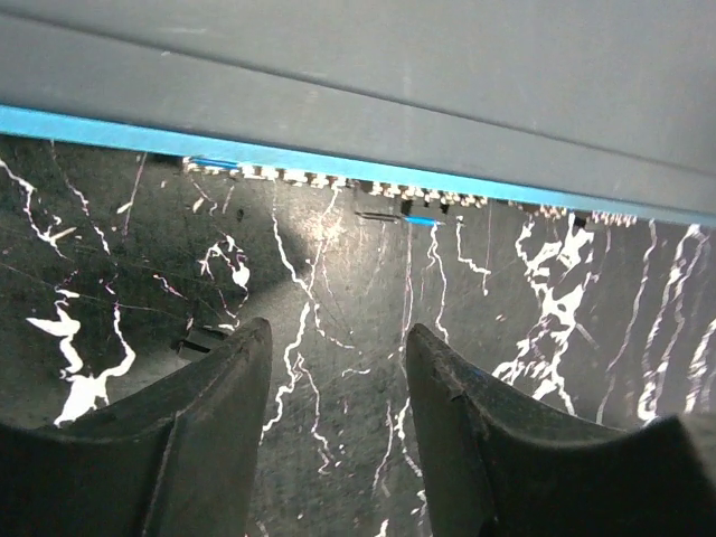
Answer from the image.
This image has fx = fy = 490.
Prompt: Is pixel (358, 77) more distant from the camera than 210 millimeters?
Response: no

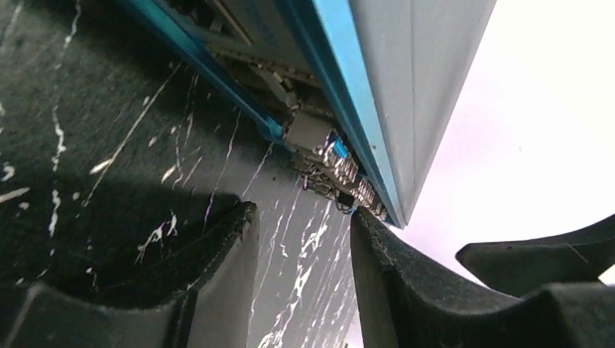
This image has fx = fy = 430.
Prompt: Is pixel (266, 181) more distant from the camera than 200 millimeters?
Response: no

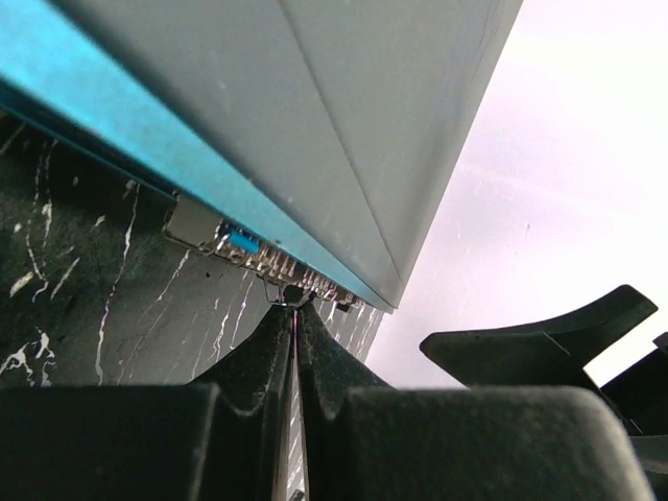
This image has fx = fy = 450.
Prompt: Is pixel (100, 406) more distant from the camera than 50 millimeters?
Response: no

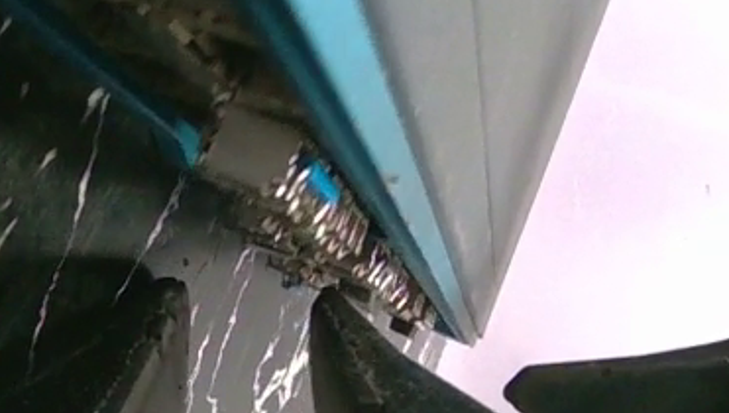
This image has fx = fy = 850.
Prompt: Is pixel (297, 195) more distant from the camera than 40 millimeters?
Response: yes

